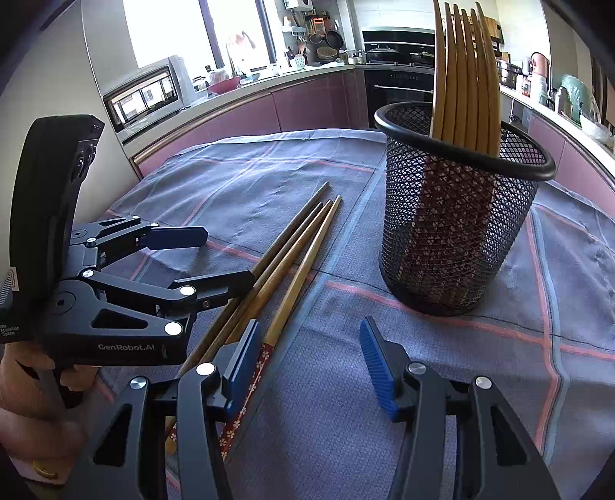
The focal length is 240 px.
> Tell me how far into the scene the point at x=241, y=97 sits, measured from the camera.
73.2 cm
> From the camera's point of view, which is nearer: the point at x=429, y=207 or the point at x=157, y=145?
the point at x=429, y=207
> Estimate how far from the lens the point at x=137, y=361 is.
7.0 cm
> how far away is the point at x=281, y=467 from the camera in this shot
8.1 cm
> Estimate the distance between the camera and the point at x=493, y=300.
11.6 cm
